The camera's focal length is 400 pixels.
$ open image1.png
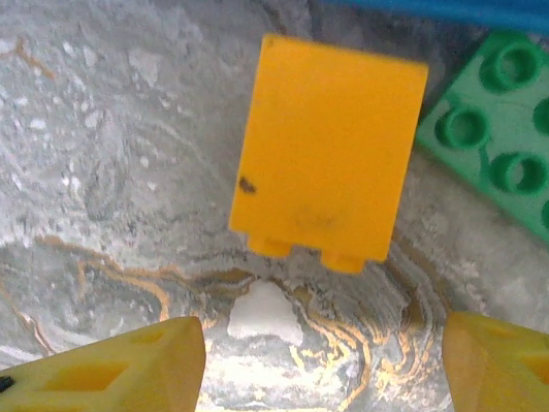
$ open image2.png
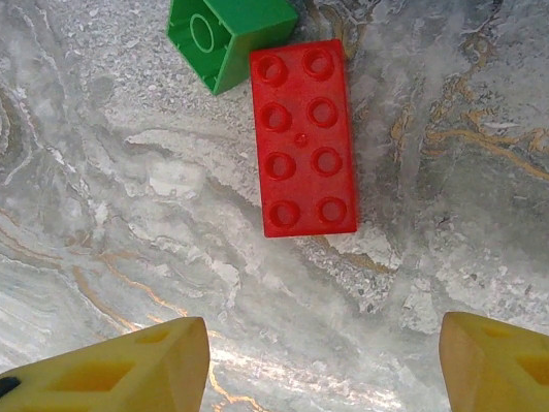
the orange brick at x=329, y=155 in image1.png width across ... 31 mm
